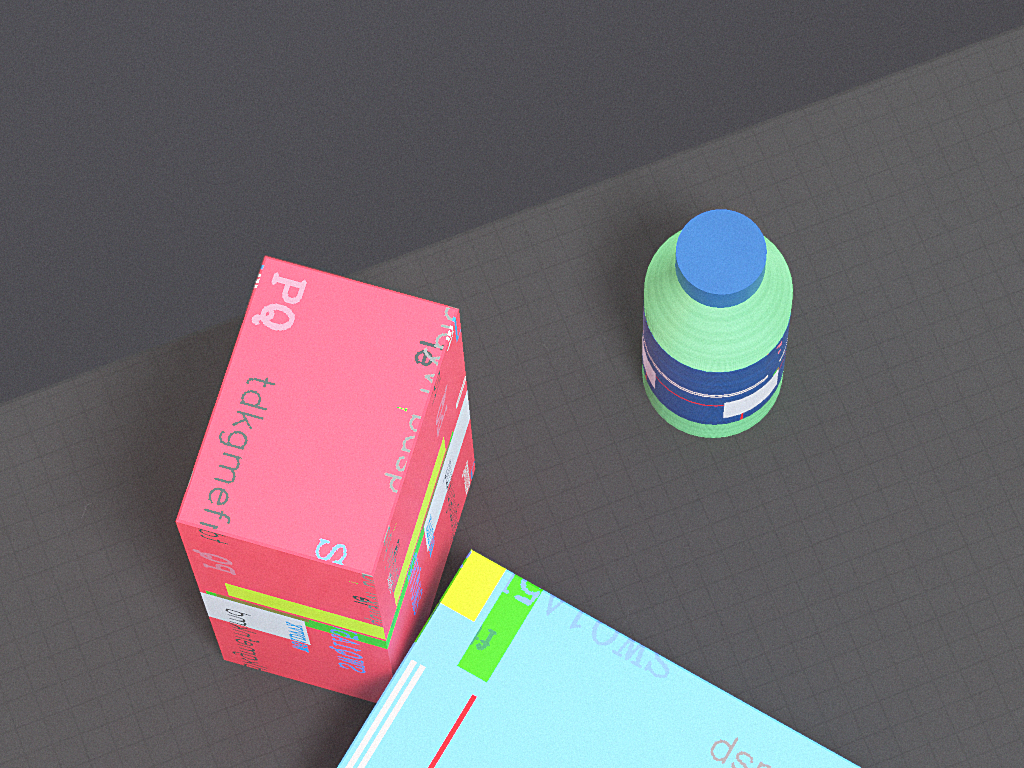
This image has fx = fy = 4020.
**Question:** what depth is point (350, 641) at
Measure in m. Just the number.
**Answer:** 1.33

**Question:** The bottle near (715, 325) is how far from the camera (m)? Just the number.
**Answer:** 1.34

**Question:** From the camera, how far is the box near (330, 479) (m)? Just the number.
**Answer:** 1.25

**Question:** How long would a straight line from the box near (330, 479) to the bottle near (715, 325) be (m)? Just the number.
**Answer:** 0.16

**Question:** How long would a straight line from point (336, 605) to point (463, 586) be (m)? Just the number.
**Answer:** 0.07

